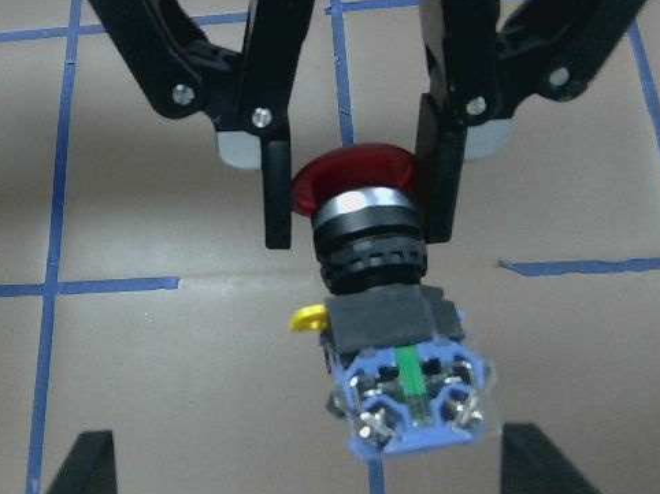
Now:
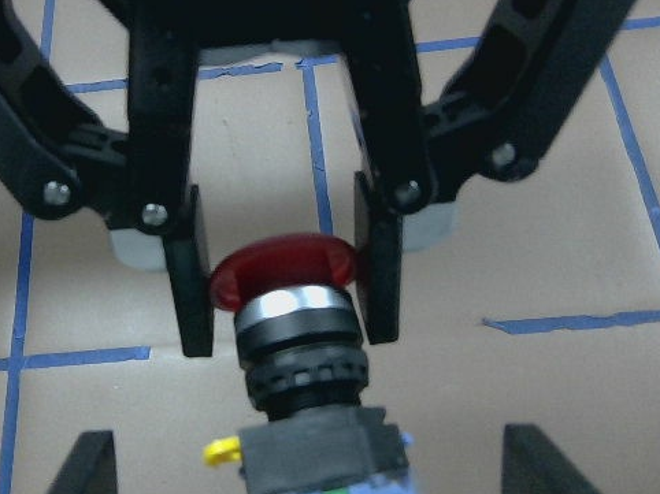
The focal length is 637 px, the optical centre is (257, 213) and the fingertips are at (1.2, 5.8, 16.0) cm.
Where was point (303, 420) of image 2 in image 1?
[378, 293]
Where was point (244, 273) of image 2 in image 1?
[320, 179]
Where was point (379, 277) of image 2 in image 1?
[441, 182]
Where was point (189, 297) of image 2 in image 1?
[278, 194]
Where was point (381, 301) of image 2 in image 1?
[440, 204]
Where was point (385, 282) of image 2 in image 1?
[446, 187]
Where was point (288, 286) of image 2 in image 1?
[361, 188]
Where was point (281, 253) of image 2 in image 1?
[354, 161]
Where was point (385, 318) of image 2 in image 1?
[442, 219]
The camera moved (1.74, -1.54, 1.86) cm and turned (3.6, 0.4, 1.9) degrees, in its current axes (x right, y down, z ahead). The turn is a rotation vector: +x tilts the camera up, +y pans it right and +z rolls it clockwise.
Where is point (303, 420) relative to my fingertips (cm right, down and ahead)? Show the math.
In image 1: (378, 293)
Lens distortion: small
Without the rotation = (378, 293) rotated by (-3.6, -0.4, -1.9) degrees = (378, 330)
Disparity in y = 330 - 420 = -90 px
Pixels from centre = 330 - 213 = 117 px
Depth = (focal length * move down - pixels from centre * move ahead) / disparity = (637 * (-1.54) - 117 * 1.86) / (-90) = (-980.98 - 217.62) / (-90) = -1198.6 / (-90) = 13.3 cm
Right of the camera = (x - centre x) * depth / focal length = (303 - 257) * 13.3 / 637 = 1.0 cm
Down from the camera = (y - centre y) * depth / focal length = (420 - 213) * 13.3 / 637 = 4.3 cm
From the fingertips = (right, down, depth) - fingertips = (1.0, 4.3, 13.3) - (1.2, 5.8, 16.0) = (-0.2, -1.5, -2.7) cm
Would the fingertips close on that exact spot? maybe
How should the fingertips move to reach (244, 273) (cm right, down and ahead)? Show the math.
In image 1: (320, 179)
Lens distortion: small
Without the rotation = (320, 179) rotated by (-3.6, -0.4, -1.9) degrees = (315, 217)
Disparity in x = 315 - 244 = 71 px
Pixels from centre = 315 - 257 = 58 px
Depth = (focal length * move right - pixels from centre * move ahead) / disparity = (637 * 1.74 - 58 * 1.86) / 71 = (1108.38 - 107.88) / 71 = 1000.5 / 71 = 14.1 cm
Right of the camera = (x - centre x) * depth / focal length = (244 - 257) * 14.1 / 637 = -0.3 cm
Down from the camera = (y - centre y) * depth / focal length = (273 - 213) * 14.1 / 637 = 1.3 cm
From the fingertips = (right, down, depth) - fingertips = (-0.3, 1.3, 14.1) - (1.2, 5.8, 16.0) = (-1.5, -4.5, -1.9) cm
Would the fingertips close on that exact spot? no
